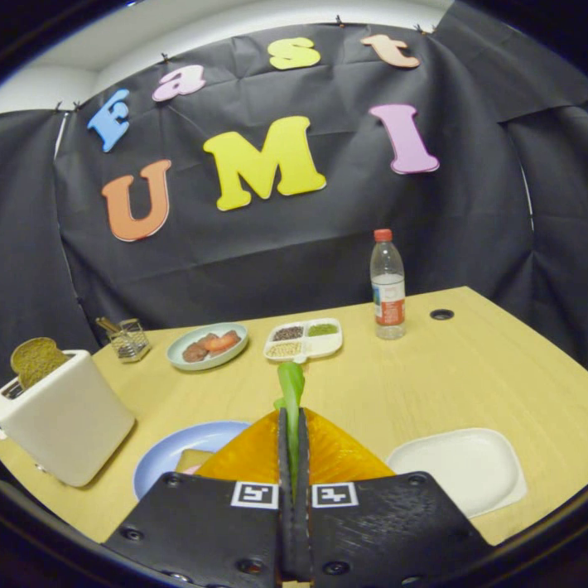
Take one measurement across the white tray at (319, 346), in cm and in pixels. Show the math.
Real size ≈ 16.5 cm
Edge pixels: (264, 344), (342, 336)
Size in the image = √((342 − 264)² + (344 − 336)²) = 78 px
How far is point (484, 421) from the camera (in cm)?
23.4
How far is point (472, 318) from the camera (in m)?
0.48
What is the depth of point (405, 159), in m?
0.69
